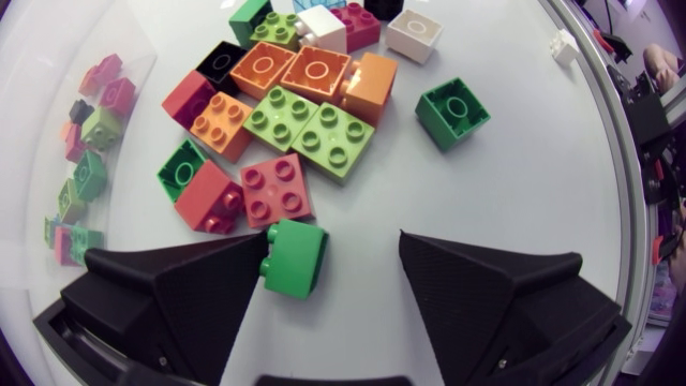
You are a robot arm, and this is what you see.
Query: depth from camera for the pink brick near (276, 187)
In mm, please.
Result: That's 116 millimetres.
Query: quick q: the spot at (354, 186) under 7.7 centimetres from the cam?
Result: No.
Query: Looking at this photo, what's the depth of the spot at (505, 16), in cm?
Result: It's 17.4 centimetres away.
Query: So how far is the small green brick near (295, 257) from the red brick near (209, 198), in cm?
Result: ~4.9 centimetres
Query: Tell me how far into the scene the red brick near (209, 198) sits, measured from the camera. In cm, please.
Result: Somewhere near 10.3 centimetres.
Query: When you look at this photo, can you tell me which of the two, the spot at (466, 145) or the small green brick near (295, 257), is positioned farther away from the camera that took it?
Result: The spot at (466, 145) is the farther one.
